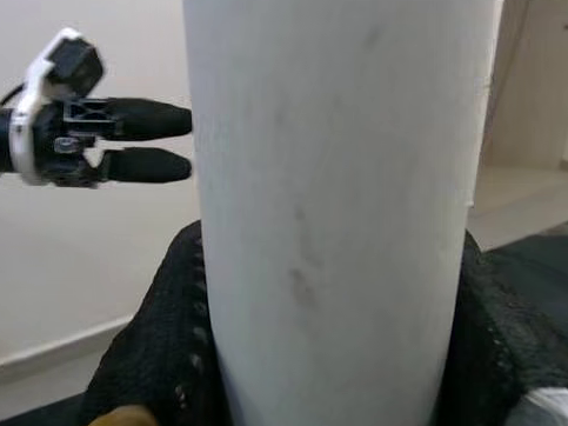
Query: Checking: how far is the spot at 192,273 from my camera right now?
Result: 7.0 centimeters
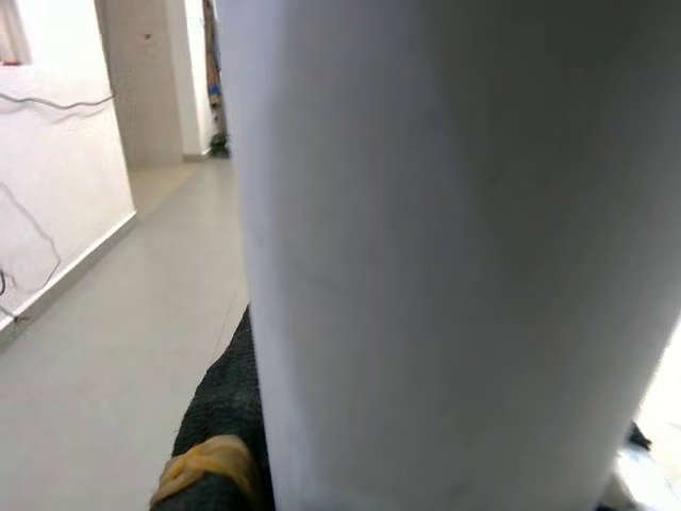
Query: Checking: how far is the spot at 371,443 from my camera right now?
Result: 5.6 centimeters
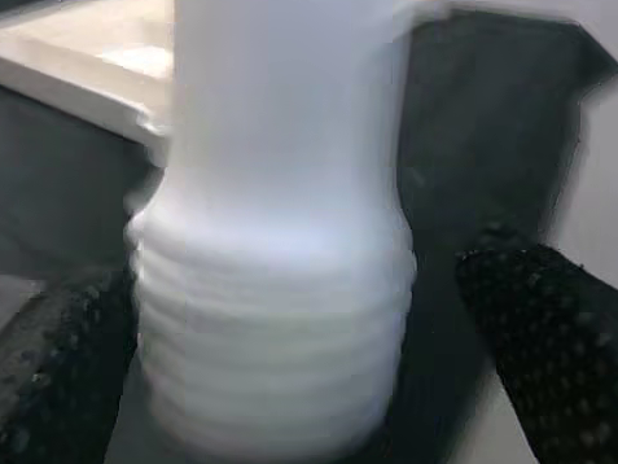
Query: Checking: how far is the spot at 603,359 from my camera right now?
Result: 6.5 centimeters
